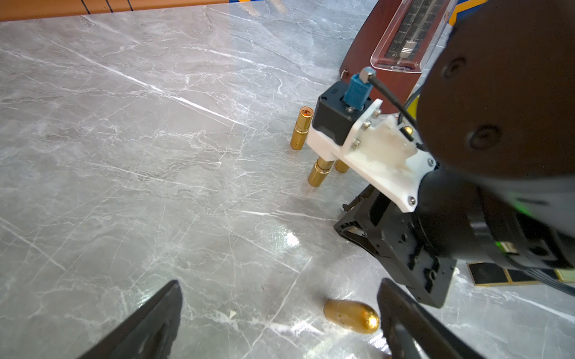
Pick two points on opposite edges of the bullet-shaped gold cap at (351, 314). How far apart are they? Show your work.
Physical size ≈ 2.2 cm
Endpoints: (347, 328), (356, 301)
Apparent size = sqrt((356 - 347)^2 + (328 - 301)^2) = 28 px
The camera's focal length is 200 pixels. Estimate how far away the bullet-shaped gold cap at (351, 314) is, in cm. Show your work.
Depth = focal length * physical size / apparent size = 200 * 2.2 / 28 = 15.7 cm
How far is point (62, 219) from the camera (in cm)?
20.1
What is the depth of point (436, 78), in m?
0.071
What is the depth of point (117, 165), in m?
0.234
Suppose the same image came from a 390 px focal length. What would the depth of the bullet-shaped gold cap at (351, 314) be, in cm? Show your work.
Depth = focal length * physical size / apparent size = 390 * 2.2 / 28 = 30.6 cm
